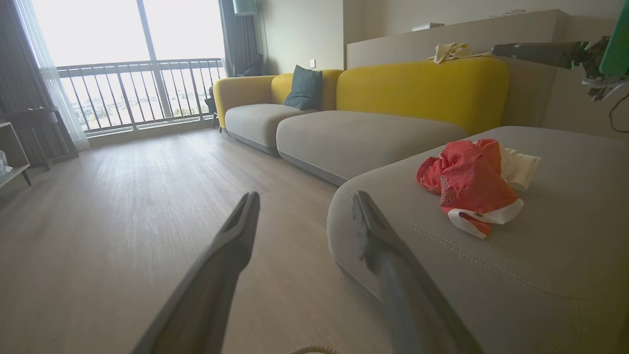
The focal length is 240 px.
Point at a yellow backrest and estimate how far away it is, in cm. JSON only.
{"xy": [450, 91], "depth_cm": 119.1}
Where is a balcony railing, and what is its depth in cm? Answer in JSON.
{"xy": [129, 95], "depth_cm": 274.0}
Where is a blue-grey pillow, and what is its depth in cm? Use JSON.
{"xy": [304, 96], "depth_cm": 195.2}
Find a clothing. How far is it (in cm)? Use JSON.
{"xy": [459, 175], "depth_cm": 43.3}
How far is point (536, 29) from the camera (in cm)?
105.0
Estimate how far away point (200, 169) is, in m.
1.790
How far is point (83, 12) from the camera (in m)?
2.287
